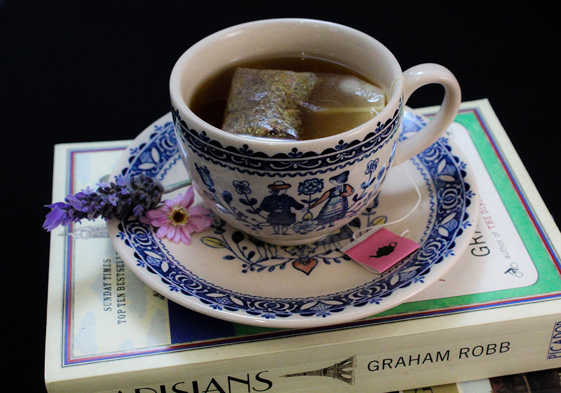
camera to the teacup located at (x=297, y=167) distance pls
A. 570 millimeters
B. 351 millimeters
B
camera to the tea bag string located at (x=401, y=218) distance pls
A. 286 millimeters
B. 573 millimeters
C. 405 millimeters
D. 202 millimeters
C
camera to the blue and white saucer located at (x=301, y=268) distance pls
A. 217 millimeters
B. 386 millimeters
B
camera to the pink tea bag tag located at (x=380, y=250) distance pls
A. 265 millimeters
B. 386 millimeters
B
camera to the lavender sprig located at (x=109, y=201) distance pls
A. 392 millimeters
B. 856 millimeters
A
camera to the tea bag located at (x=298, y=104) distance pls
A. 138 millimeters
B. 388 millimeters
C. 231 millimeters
B
